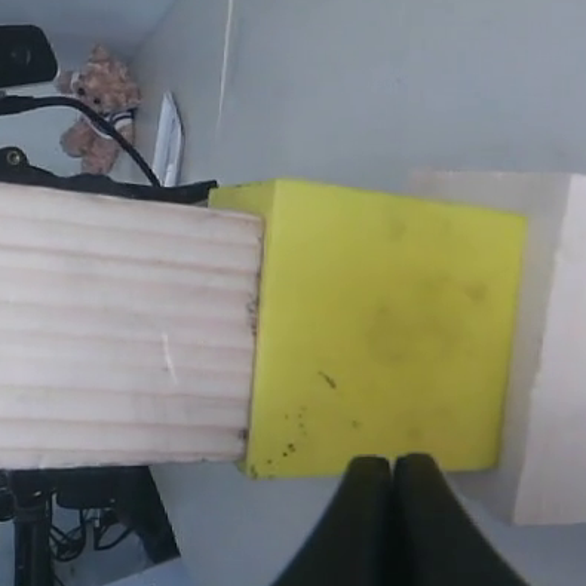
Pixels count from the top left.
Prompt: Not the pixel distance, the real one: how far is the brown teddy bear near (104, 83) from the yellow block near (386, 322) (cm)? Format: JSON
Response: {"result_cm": 147.1}

